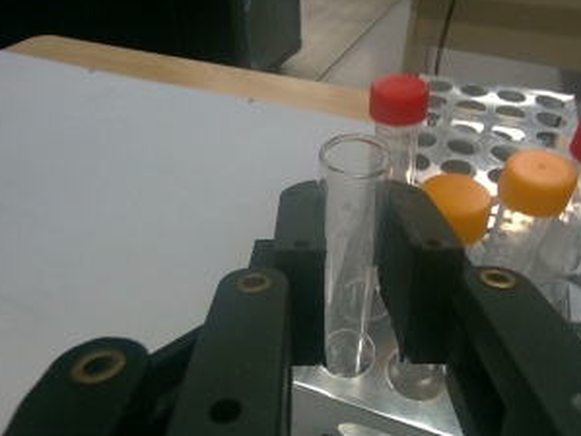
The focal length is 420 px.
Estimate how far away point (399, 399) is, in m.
0.130
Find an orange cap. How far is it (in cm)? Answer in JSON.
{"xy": [459, 195], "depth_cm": 11.6}
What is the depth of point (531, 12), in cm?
124.7
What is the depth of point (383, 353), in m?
0.142
